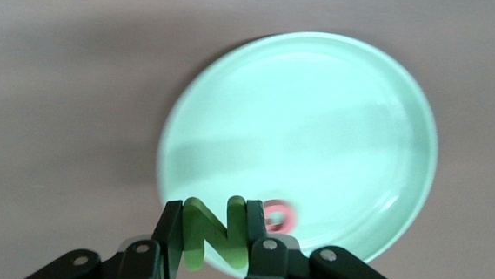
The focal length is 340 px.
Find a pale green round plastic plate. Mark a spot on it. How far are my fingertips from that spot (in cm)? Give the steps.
Where the fingertips would meet: pixel (213, 218), depth: about 16.4 cm
Pale green round plastic plate: pixel (312, 120), depth: about 25.5 cm
Forward = object depth - fingertip depth = 25.5 - 16.4 = 9.1 cm
Right of the fingertips: about 6.9 cm
Down from the fingertips: about -4.1 cm
Distance = sqrt(forward^2 + right^2 + down^2) = sqrt(9.1^2 + 6.9^2 + (-4.1)^2) = 12.1 cm
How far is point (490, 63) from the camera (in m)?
0.254
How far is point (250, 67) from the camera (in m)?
0.239
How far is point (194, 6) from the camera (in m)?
0.231
